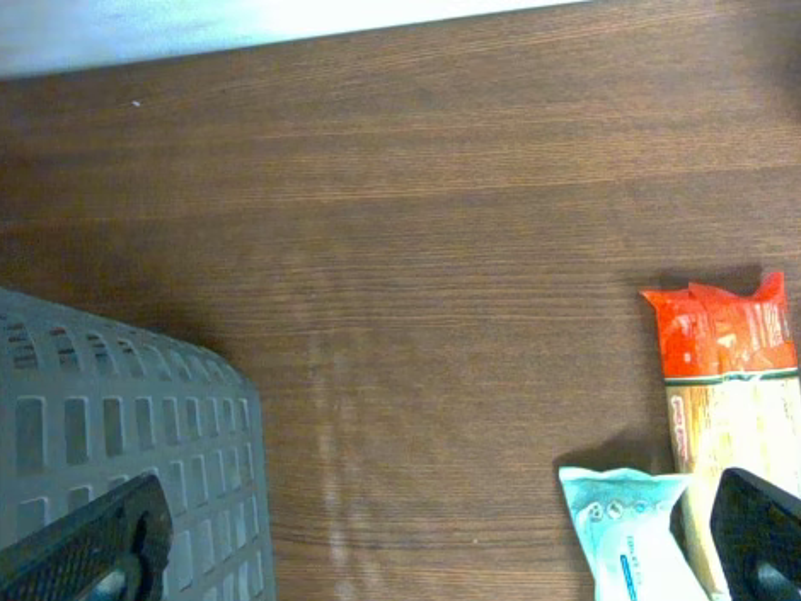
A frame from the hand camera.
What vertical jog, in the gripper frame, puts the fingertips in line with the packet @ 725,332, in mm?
down by 96 millimetres

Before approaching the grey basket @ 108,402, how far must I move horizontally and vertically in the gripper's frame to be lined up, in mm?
left by 157 millimetres / down by 80 millimetres

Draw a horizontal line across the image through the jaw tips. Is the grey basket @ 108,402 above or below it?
above

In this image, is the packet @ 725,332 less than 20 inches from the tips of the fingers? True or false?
true

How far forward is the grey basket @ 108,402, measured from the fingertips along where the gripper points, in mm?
139 millimetres

